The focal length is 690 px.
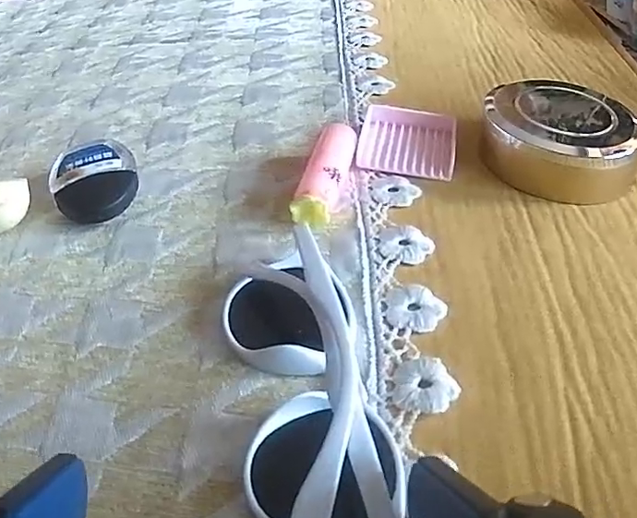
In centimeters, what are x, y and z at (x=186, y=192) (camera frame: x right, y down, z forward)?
(-5.6, -2.9, 29.0)

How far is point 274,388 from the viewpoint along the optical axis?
0.203m

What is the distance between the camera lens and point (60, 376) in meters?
0.209

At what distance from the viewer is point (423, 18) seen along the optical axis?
1.484 ft

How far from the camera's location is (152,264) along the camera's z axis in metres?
0.252

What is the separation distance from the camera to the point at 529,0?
48.1cm

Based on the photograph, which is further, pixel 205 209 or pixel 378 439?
pixel 205 209

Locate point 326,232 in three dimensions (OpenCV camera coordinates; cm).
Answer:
(0.3, -1.0, 26.2)

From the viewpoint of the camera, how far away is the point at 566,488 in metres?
0.171

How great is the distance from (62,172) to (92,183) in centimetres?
1.9

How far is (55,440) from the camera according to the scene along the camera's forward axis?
0.188 metres

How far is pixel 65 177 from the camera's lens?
10.93 inches

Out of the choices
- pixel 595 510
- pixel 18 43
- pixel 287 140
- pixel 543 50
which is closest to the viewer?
pixel 595 510

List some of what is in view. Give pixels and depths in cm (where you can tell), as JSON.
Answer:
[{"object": "white sunglasses", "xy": [321, 416]}, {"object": "pink comb", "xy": [406, 141], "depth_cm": 30.6}, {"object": "round gold tin", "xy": [561, 144], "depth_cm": 26.8}, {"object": "pink tube", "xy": [328, 167], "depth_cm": 27.1}]

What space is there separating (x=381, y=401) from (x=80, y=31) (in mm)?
395

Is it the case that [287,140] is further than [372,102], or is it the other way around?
[372,102]

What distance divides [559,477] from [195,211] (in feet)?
0.573

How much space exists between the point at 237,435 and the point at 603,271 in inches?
5.78
